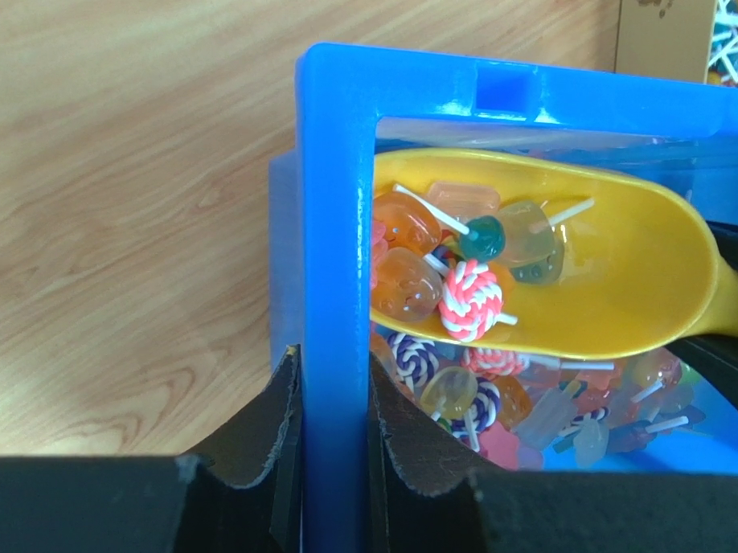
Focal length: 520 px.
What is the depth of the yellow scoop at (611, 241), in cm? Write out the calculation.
Real size ~ 5.6 cm
Edges: (598, 358), (620, 174)
Apparent size = sqrt((620 - 598)**2 + (358 - 174)**2) = 185 px
Depth = focal length * real size / apparent size = 520 * 5.6 / 185 = 15.7 cm
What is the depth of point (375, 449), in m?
0.088
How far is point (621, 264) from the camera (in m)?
0.165
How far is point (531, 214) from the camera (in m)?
0.162
